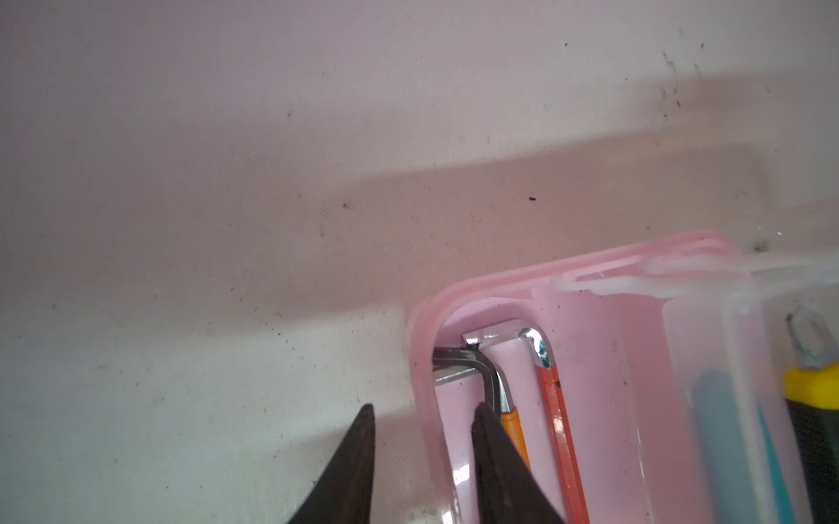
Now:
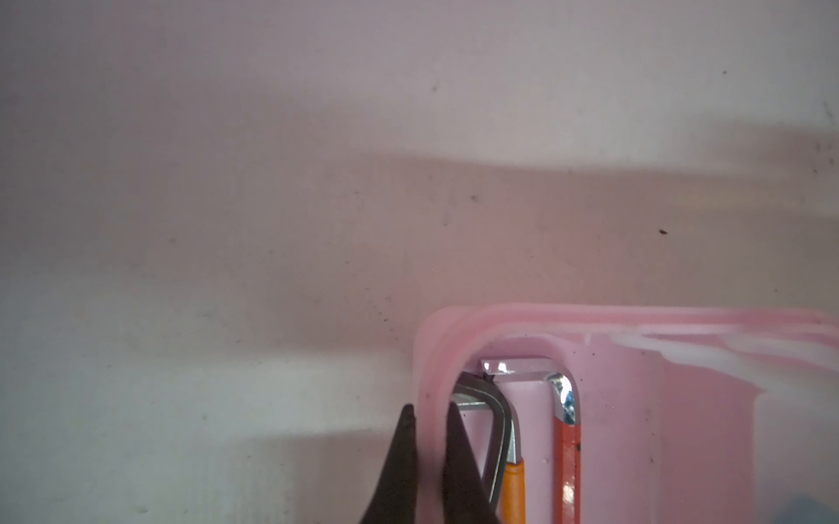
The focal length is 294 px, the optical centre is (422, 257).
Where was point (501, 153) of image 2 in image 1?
[367, 163]
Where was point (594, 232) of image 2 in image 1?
[468, 216]
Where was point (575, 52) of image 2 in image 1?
[422, 58]
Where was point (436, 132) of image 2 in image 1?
[301, 157]
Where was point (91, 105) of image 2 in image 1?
out of view
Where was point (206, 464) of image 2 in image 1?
[129, 504]
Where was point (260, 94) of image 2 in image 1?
[123, 156]
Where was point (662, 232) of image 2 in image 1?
[533, 202]
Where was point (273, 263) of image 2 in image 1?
[163, 307]
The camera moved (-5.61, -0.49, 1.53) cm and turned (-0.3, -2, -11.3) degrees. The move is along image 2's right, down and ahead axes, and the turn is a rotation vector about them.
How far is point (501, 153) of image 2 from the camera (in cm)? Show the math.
In image 1: (367, 163)
Lens distortion: small
Without the rotation = (367, 163) rotated by (0.3, 2, 11.3) degrees = (397, 154)
Parallax in x = 397 - 501 = -104 px
Pixels from centre = 397 - 422 = -25 px
Depth = (focal length * move right - pixels from centre * move ahead) / parallax = (294 * (-5.61) - (-25) * 1.53) / (-104) = (-1649.34 - (-38.25)) / (-104) = -1611.09 / (-104) = 15.5 cm
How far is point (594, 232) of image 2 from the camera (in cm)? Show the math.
In image 1: (468, 216)
Lens distortion: small
Without the rotation = (468, 216) rotated by (0.3, 2, 11.3) degrees = (486, 225)
Parallax in x = 486 - 594 = -108 px
Pixels from centre = 486 - 422 = 64 px
Depth = (focal length * move right - pixels from centre * move ahead) / parallax = (294 * (-5.61) - 64 * 1.53) / (-108) = (-1649.34 - 97.92) / (-108) = -1747.26 / (-108) = 16.2 cm
